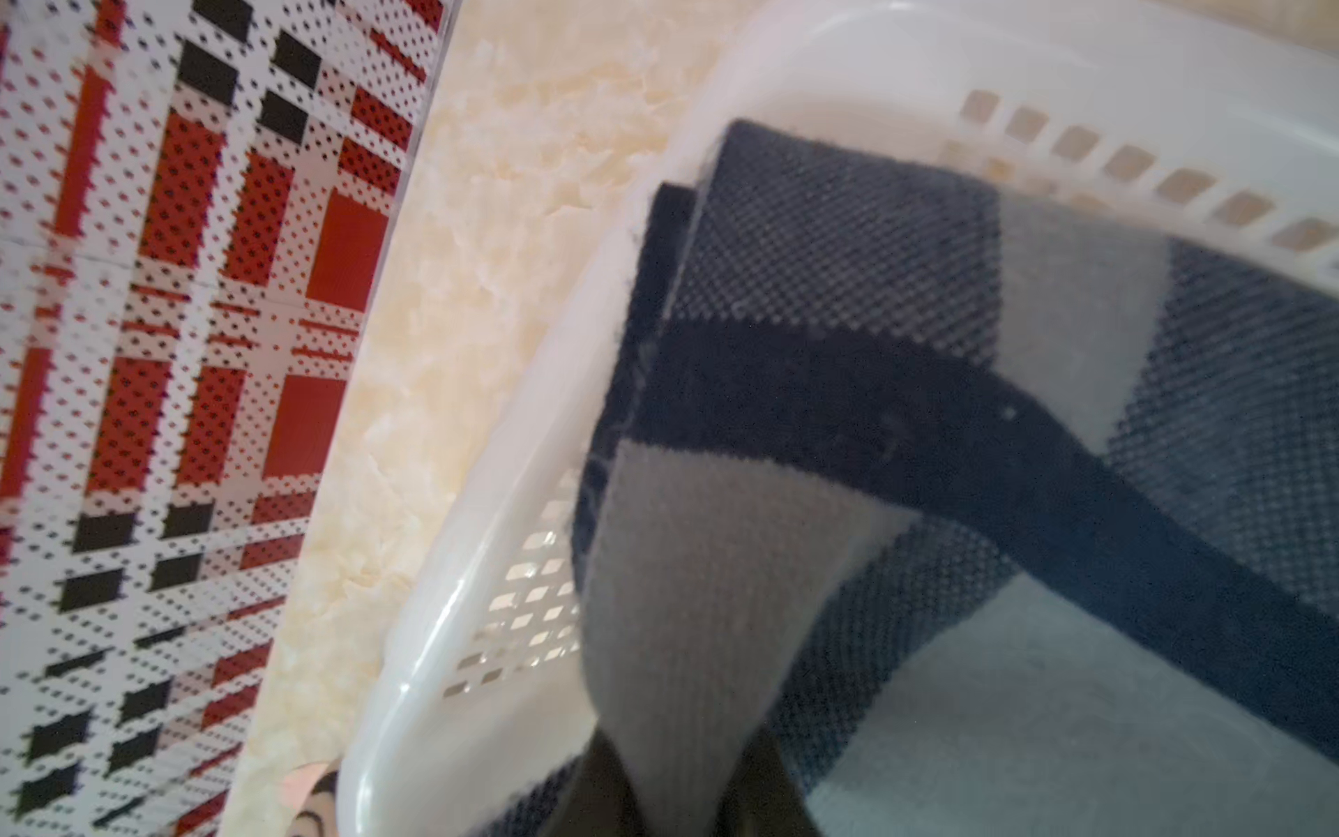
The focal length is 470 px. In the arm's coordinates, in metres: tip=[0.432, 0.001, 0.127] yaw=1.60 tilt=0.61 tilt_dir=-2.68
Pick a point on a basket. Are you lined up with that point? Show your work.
Basket: at (1127, 109)
Where the gripper would land if lowered vertically: (746, 556)
Error right in the image ≈ 0.087 m
Error up in the image ≈ 0.102 m
Image right, in the arm's axes = (cos(yaw), sin(yaw)) = (cos(1.60), sin(1.60)) = (-0.029, 1.000)
Image up, in the arm's axes = (-sin(yaw), cos(yaw)) = (-1.000, -0.029)
Move = error right * image right + error up * image up = 0.087 * (-0.029, 1.000) + 0.102 * (-1.000, -0.029) = (-0.105, 0.084) m
Target = tip + move = (0.432, 0.001) + (-0.105, 0.084) = (0.327, 0.085) m
Length of the move = sqrt((-0.105)^2 + 0.084^2) = 0.134 m
Lined up (within 0.02 m)? 0.134 >= 0.02, so no
